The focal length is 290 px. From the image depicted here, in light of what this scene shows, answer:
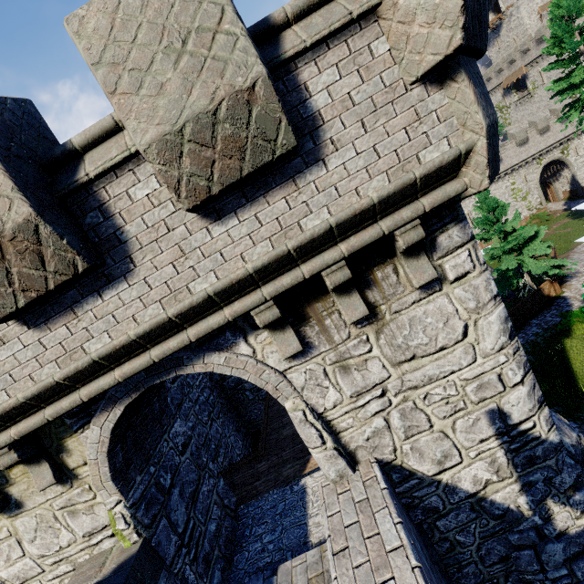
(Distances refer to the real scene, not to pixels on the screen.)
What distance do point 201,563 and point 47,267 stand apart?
5.45 metres

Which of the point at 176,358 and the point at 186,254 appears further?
the point at 176,358

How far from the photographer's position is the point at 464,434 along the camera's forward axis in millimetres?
4418

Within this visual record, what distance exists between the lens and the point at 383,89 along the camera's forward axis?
3098 mm

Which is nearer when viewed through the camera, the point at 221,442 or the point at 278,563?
the point at 278,563

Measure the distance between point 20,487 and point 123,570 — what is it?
199 centimetres

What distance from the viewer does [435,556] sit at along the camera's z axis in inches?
165

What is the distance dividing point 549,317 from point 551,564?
20.4 m

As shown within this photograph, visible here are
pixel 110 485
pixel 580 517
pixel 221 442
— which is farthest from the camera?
pixel 221 442

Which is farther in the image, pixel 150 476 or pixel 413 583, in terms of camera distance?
pixel 150 476

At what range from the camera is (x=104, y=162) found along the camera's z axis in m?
3.06

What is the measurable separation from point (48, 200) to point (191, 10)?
2230 millimetres

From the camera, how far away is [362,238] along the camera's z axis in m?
3.44

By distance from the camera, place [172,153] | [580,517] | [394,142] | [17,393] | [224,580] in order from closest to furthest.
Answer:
[172,153] < [394,142] < [17,393] < [580,517] < [224,580]

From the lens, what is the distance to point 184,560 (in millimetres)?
4793

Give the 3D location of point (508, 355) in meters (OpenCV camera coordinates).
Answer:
(3.12, 0.91, 4.21)

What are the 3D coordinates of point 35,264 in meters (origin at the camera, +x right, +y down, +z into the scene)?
(-2.59, -0.28, 2.94)

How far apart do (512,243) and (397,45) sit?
75.3 feet

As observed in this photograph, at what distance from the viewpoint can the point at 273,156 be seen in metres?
2.94

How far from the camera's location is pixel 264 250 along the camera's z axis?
11.0 ft

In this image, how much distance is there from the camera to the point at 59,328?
3451 millimetres

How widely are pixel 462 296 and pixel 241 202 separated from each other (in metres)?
3.19

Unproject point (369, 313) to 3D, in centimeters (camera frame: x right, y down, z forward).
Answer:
(101, 28, 384)
